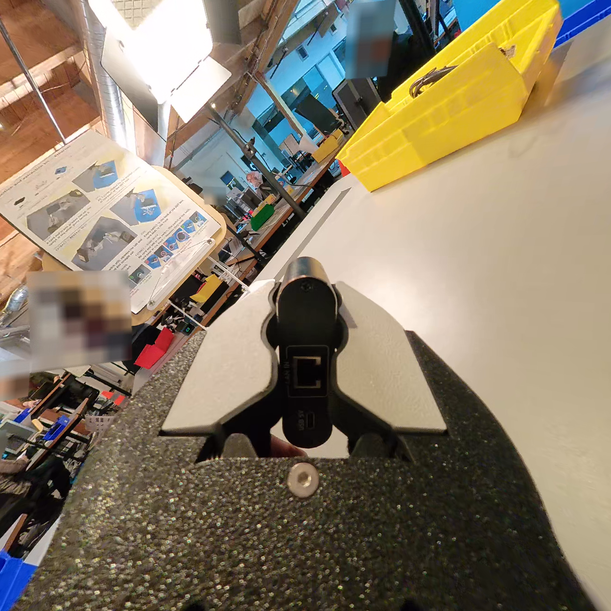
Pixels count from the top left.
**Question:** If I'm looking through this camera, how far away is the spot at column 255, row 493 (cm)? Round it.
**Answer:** roughly 5 cm

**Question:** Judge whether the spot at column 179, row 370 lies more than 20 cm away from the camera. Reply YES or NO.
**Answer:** NO

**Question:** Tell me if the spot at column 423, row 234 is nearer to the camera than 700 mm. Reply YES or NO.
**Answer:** YES

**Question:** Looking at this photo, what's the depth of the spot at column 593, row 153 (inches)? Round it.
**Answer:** roughly 9 in

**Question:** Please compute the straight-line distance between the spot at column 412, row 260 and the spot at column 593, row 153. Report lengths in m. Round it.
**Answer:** roughly 0.17 m

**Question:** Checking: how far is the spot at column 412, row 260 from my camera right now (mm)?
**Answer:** roughly 299 mm

